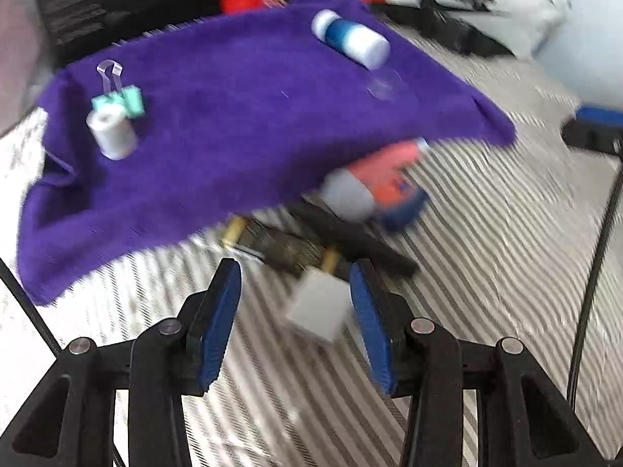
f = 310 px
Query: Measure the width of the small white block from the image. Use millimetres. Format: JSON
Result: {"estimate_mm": 28}
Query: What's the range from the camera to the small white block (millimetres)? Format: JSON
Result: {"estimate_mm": 130}
